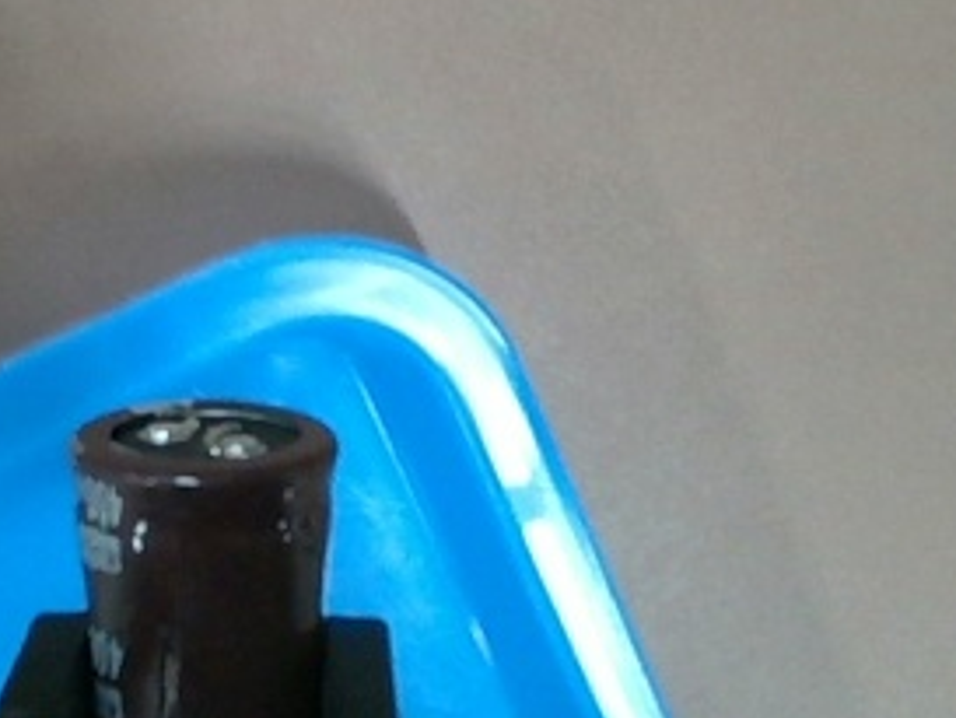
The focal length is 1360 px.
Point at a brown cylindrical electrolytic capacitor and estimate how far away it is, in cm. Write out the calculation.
Location: (204, 506)
Edge pixels: (96, 707), (316, 707)
Span in pixels = 316 − 96 = 220 px
Actual span ≈ 2.4 cm
Depth = focal length × actual span / span in pixels = 1360 × 2.4 / 220 = 14.8 cm
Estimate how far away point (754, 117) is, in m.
0.250
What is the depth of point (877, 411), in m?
0.266
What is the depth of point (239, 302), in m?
0.208
